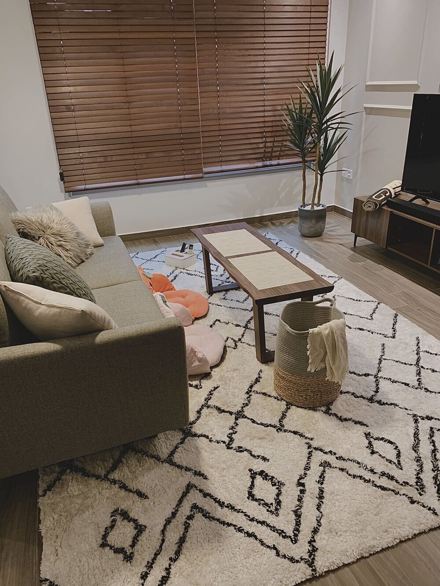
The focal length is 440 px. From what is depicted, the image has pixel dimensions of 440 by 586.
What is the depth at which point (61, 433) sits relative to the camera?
150 centimetres

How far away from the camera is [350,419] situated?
1.90 metres

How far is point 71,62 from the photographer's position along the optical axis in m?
3.62

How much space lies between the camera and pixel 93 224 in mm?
2984

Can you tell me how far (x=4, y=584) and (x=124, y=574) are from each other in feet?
1.19

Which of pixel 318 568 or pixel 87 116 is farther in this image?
pixel 87 116

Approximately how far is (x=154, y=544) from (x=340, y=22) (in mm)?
4536

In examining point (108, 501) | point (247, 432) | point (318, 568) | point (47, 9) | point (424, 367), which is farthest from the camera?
point (47, 9)

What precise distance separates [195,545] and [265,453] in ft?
1.50

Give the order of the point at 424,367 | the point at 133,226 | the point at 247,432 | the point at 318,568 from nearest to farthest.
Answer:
1. the point at 318,568
2. the point at 247,432
3. the point at 424,367
4. the point at 133,226

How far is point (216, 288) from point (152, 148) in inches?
67.4

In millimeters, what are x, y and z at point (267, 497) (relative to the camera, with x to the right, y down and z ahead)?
(167, 720, 1563)

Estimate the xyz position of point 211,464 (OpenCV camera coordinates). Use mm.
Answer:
(-33, 660, 1706)

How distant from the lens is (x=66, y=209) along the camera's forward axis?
2.92m

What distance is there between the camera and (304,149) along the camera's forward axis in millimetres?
4004

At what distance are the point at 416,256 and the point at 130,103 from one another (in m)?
2.69

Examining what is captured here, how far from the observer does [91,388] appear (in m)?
1.46

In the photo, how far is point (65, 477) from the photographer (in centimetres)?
167

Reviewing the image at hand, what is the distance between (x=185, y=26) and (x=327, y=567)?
400 cm

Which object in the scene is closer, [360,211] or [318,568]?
[318,568]

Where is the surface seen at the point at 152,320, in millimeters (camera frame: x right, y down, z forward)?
(-292, 119, 1932)

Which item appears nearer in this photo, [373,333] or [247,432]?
[247,432]

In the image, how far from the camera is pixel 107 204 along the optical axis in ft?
10.5
